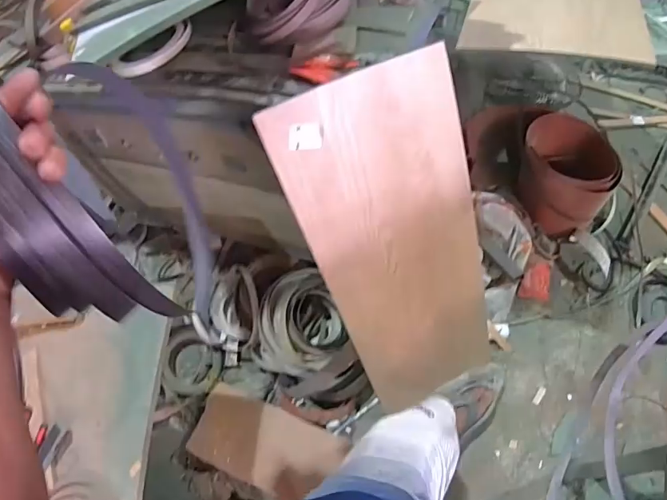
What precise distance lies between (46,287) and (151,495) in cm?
129.4

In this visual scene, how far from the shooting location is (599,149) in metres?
1.301

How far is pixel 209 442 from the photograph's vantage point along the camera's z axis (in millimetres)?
1308

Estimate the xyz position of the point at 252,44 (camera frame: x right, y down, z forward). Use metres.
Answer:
(-0.165, -0.422, 0.940)

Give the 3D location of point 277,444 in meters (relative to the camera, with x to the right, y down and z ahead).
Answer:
(-0.155, 0.515, 1.239)

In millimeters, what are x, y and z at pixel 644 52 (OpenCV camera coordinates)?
(514, -355, 668)

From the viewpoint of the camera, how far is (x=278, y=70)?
897 millimetres

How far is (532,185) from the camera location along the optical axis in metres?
1.528

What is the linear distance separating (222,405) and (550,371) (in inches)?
38.71

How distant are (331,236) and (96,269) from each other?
0.631 meters

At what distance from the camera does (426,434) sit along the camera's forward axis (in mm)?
698

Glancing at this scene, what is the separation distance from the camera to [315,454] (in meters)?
1.193

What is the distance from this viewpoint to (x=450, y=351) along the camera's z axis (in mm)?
1256

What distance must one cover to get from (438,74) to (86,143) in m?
1.039

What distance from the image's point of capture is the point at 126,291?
362 mm

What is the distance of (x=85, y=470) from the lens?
73.7 cm

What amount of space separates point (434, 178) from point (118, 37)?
63.9 centimetres
